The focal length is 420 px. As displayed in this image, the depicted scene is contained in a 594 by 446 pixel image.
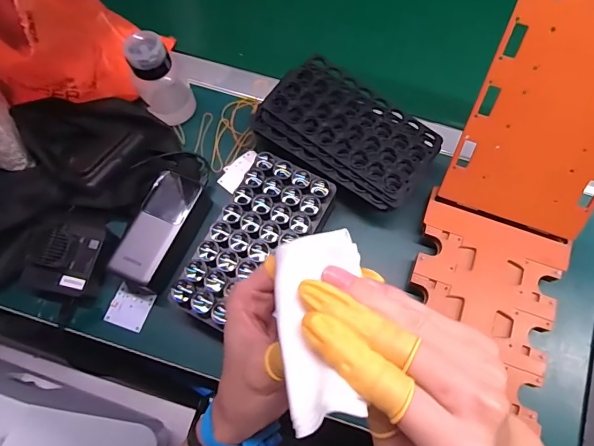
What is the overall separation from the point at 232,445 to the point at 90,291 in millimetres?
281

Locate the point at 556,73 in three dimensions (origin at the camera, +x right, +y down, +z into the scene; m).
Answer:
(0.254, -0.146, 0.389)

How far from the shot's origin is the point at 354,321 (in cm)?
19.6

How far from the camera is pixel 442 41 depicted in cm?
96.8

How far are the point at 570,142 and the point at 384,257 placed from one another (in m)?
0.24

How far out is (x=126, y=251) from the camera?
475 millimetres

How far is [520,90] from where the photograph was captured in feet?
1.32

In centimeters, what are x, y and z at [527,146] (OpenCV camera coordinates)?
(24.6, -8.2, 42.6)

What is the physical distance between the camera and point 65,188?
50.8 cm

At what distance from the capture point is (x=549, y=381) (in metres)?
0.46

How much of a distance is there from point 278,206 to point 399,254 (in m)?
0.16

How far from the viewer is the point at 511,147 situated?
43.3cm

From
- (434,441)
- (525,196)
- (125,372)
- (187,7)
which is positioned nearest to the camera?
(434,441)

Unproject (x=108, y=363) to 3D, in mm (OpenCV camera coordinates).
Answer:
(-247, 186, 586)

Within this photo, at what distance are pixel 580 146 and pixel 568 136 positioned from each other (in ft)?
0.05

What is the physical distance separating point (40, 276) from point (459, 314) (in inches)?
18.17

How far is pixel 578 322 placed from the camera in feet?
1.53

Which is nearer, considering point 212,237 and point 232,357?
point 232,357

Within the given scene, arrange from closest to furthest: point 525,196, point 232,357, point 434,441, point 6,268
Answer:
point 434,441 → point 232,357 → point 525,196 → point 6,268

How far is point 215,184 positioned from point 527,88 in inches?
14.65

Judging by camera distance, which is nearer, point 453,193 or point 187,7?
point 453,193

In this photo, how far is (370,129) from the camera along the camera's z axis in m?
0.48

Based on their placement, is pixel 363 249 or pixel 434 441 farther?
pixel 363 249
